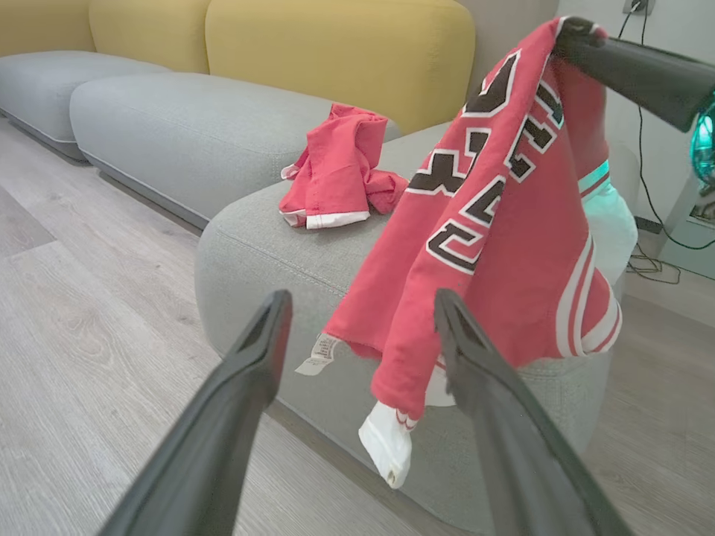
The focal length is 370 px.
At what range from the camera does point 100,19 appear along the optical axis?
2145 millimetres

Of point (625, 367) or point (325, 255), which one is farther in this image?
point (625, 367)

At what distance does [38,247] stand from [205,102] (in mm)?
649

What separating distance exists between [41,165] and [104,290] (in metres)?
1.126

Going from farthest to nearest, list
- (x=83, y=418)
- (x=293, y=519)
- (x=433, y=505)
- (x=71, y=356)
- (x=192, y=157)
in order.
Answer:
(x=192, y=157) → (x=71, y=356) → (x=83, y=418) → (x=293, y=519) → (x=433, y=505)

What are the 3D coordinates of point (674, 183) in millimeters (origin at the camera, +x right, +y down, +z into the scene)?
(1098, -292, 1175)

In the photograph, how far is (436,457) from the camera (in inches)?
15.60

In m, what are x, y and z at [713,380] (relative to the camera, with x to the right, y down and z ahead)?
(0.812, 0.258, 0.771)

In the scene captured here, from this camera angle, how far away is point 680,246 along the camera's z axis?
117.9 centimetres

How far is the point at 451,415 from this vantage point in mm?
365

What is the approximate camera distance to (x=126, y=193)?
1388 millimetres

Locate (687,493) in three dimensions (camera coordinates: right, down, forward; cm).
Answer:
(55.2, 38.2, 56.8)

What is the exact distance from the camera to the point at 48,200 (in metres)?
1.307

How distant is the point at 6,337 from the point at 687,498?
1.340 meters

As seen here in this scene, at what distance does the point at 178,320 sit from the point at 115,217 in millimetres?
620

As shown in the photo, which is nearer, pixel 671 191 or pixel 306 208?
pixel 306 208

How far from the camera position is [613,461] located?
0.617 metres

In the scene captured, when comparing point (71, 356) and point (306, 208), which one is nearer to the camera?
point (306, 208)

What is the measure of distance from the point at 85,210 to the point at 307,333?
1.230 meters

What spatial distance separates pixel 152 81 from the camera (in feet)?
4.227

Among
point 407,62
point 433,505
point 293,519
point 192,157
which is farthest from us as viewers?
point 407,62

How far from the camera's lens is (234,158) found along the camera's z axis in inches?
33.48

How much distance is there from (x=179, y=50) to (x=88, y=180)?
798 millimetres
